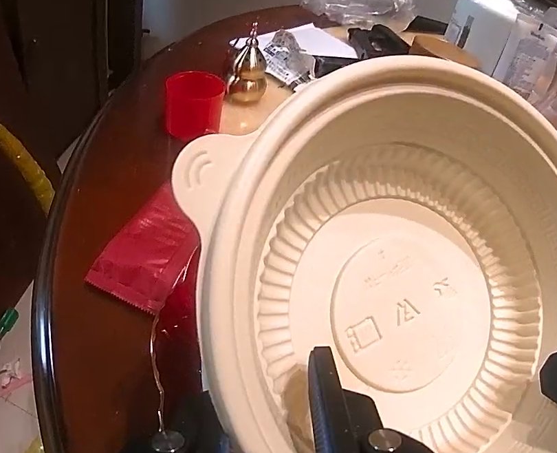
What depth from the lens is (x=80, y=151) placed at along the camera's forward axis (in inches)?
12.87

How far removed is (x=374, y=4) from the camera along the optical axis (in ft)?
1.95

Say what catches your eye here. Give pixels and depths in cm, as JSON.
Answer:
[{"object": "small brass gourd", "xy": [250, 76], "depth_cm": 39.9}, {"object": "red packet", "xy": [141, 250], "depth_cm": 25.5}, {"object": "red cup", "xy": [192, 102], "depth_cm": 33.6}, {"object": "cream ribbed plastic bowl", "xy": [418, 267], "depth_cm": 14.5}]

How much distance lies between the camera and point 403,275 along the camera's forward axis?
143 millimetres

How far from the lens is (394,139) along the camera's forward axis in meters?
0.14

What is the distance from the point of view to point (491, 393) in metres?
0.13

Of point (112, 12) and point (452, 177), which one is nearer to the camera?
point (452, 177)

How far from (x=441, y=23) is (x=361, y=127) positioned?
84.0 cm

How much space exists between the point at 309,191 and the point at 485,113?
65 millimetres

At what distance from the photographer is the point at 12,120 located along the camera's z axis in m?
0.90

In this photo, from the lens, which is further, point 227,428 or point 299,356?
point 299,356

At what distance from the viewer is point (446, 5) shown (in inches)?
51.89

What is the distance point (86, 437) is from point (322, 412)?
161mm

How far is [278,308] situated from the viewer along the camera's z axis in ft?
0.41

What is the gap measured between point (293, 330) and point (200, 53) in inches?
17.03

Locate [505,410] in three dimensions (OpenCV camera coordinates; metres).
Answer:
(0.083, 0.066, 0.128)

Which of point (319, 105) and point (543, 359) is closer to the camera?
point (319, 105)

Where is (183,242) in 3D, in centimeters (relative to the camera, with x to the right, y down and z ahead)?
(-6.0, 1.0, 26.4)
